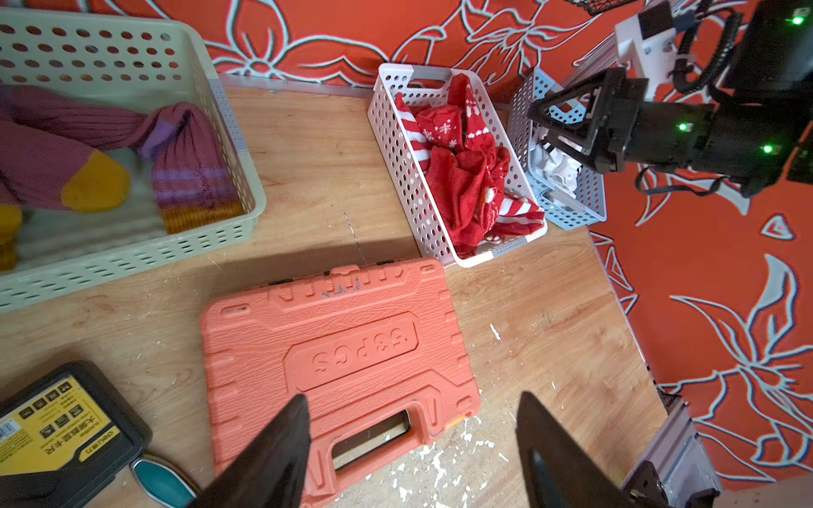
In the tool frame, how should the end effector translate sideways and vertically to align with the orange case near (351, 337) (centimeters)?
left 6.2cm and down 12.6cm
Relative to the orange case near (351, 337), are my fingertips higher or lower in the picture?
lower
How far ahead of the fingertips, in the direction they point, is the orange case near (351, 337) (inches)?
6.4in
